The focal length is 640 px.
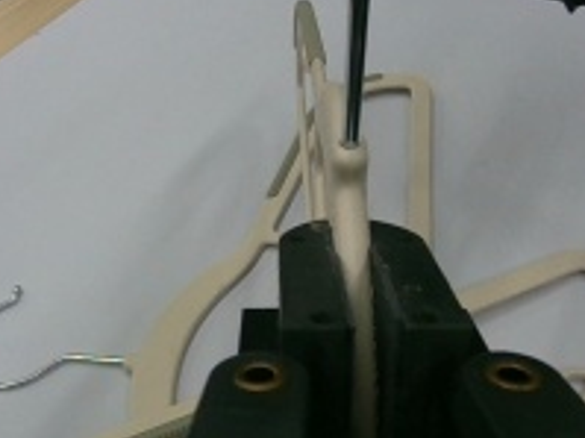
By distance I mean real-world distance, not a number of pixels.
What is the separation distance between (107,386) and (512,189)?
0.225 m

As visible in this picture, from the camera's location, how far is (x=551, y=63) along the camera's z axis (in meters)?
0.411

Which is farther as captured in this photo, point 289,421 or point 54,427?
point 54,427

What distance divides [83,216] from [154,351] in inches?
3.89

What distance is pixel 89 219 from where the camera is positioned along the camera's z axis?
338 mm

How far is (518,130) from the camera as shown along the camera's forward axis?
0.370 m

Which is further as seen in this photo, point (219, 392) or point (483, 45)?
point (483, 45)

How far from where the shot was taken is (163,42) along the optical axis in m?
0.445

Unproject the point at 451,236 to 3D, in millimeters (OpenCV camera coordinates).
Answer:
(80, 9, 320)

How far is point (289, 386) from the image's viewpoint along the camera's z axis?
0.069 metres

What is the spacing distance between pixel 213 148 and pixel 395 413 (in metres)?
0.304

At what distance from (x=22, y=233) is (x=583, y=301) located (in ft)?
0.920

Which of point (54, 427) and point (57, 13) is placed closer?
point (54, 427)

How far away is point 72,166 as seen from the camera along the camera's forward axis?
1.201 ft

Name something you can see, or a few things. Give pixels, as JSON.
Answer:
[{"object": "wire hook", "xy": [354, 10]}, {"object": "cream hanger", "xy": [348, 189]}]

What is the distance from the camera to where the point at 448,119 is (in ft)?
1.244

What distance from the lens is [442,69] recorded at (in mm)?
411

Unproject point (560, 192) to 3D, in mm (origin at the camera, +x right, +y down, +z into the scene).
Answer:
(142, -14, 337)
